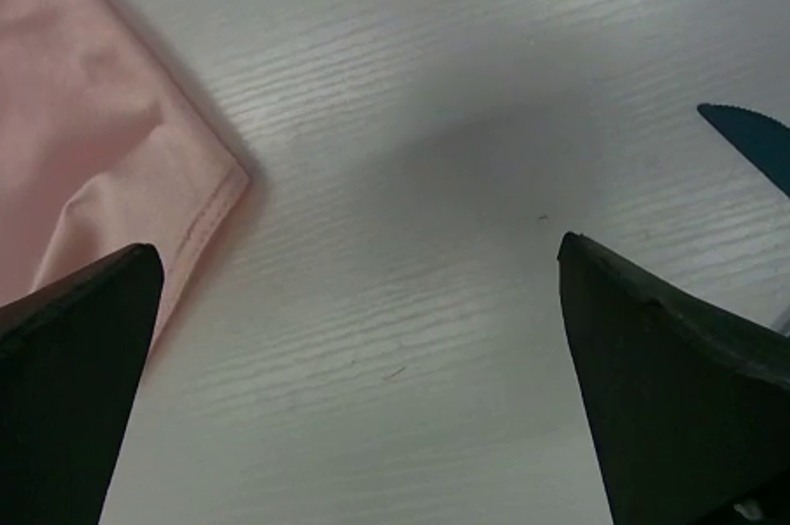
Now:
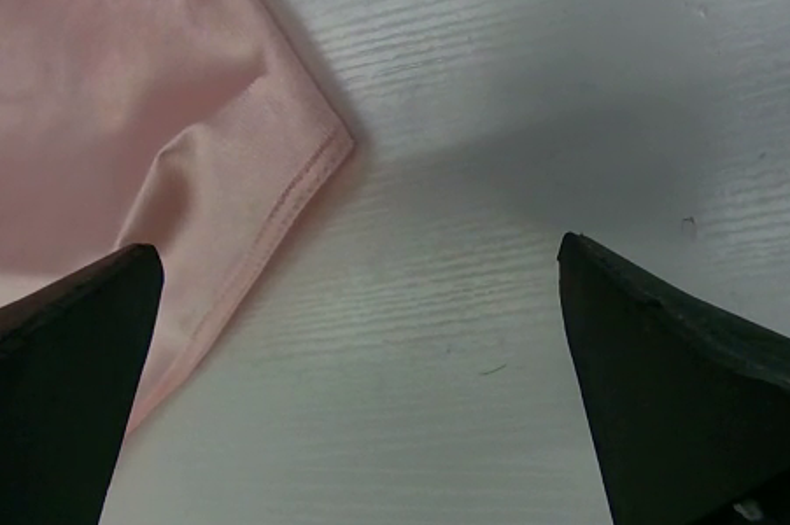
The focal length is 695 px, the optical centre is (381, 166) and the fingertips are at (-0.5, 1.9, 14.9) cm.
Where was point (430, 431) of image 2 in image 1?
[344, 440]
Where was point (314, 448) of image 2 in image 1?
[239, 473]
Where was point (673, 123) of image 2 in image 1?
[522, 136]
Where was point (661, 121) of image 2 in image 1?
[512, 135]
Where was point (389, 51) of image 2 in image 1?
[274, 95]
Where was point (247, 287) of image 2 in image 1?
[161, 324]
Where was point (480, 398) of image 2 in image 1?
[386, 401]
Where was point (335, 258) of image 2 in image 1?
[240, 287]
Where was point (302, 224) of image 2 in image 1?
[207, 259]
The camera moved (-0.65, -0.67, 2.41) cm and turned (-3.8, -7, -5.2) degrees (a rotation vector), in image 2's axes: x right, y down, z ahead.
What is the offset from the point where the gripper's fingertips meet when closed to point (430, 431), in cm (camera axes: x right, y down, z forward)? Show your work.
Same point in image 1: (344, 440)
Lens distortion: small
Corrected for the turn = (344, 440) rotated by (3.8, 7, 5.2) degrees = (407, 387)
Shift in y = 387 − 431 = -44 px
Pixels from centre = 387 − 166 = 221 px
Depth = (focal length × move down − pixels from centre × move ahead) ÷ shift = (695 × (-0.67) − 221 × 2.41) ÷ (-44) = (-465.65 − 532.61) ÷ (-44) = -998.26 ÷ (-44) = 22.7 cm
Right of the camera = (x − centre x) × depth ÷ focal length = (430 − 381) × 22.7 ÷ 695 = 1.6 cm
Down from the camera = (y − centre y) × depth ÷ focal length = (431 − 166) × 22.7 ÷ 695 = 8.7 cm
Offset = (right, down, depth) − fingertips = (1.6, 8.7, 22.7) − (-0.5, 1.9, 14.9) = (2.1, 6.8, 7.8) cm
Is that point where the fingertips would close? no
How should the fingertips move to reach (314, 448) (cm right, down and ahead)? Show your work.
Same point in image 1: (239, 473)
Lens distortion: small
Corrected for the turn = (239, 473) rotated by (3.8, 7, 5.2) degrees = (304, 405)
Shift in y = 405 − 448 = -43 px
Pixels from centre = 405 − 166 = 239 px
Depth = (focal length × move down − pixels from centre × move ahead) ÷ shift = (695 × (-0.67) − 239 × 2.41) ÷ (-43) = (-465.65 − 575.99) ÷ (-43) = -1041.64 ÷ (-43) = 24.2 cm
Right of the camera = (x − centre x) × depth ÷ focal length = (314 − 381) × 24.2 ÷ 695 = -2.3 cm
Down from the camera = (y − centre y) × depth ÷ focal length = (448 − 166) × 24.2 ÷ 695 = 9.8 cm
Offset = (right, down, depth) − fingertips = (-2.3, 9.8, 24.2) − (-0.5, 1.9, 14.9) = (-1.8, 7.9, 9.3) cm
Is that point where the fingertips would close? no
